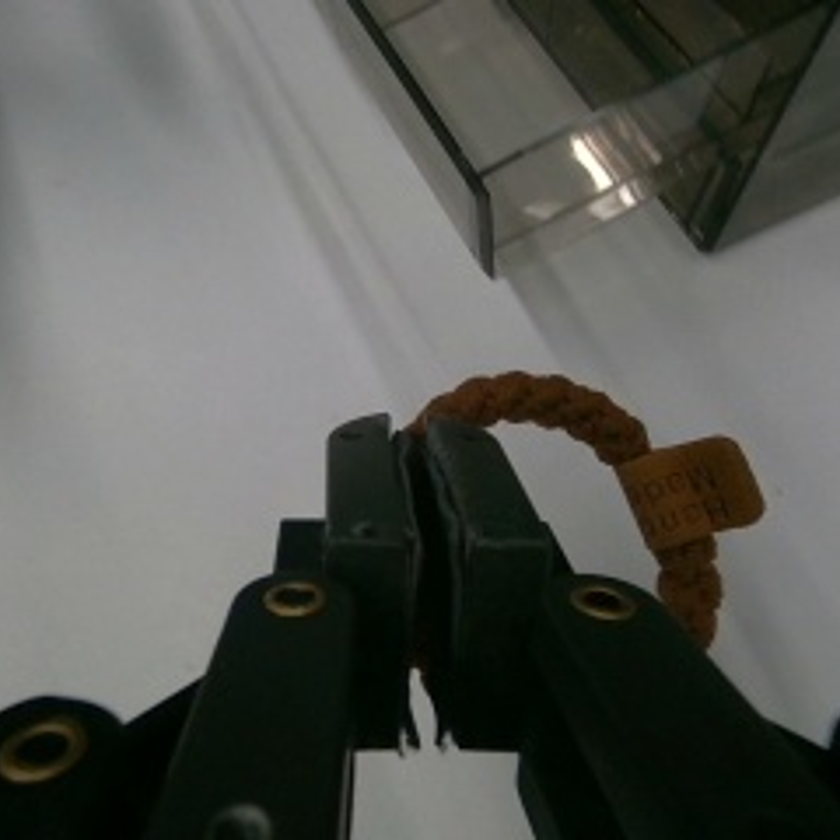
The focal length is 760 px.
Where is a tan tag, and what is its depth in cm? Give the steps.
Position in the image: (691, 491)
Opposite edges: (678, 446), (704, 534)
Size in the image = √((704 - 678)² + (534 - 446)²) = 92 px
Physical size ≈ 1.1 cm
Depth = focal length × physical size / size in the image = 760 × 1.1 / 92 = 9.1 cm
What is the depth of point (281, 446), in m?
0.197
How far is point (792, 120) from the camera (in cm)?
15.4
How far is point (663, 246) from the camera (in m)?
0.201
